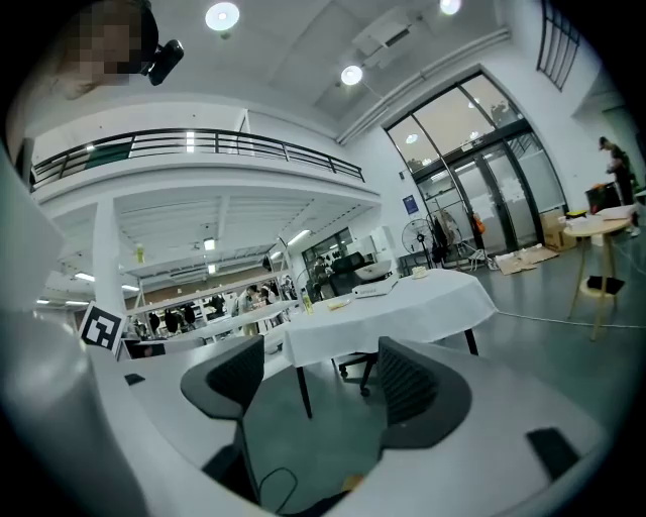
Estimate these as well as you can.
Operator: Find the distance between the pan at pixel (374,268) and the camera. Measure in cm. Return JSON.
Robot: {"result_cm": 101.8}
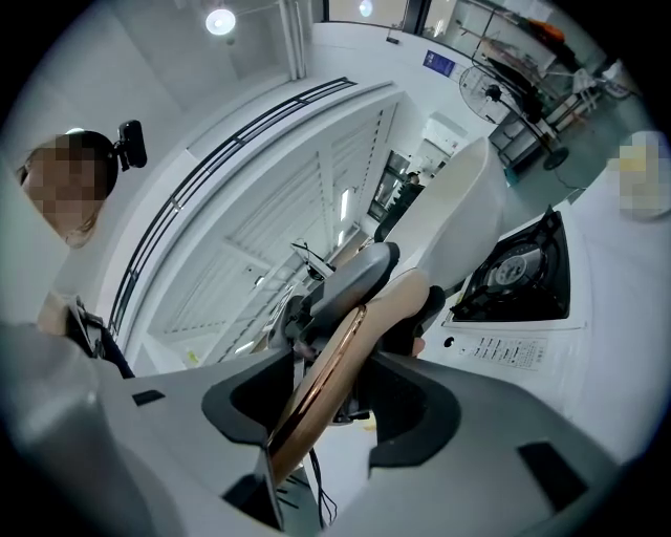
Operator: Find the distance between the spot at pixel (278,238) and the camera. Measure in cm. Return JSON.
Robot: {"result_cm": 296.5}
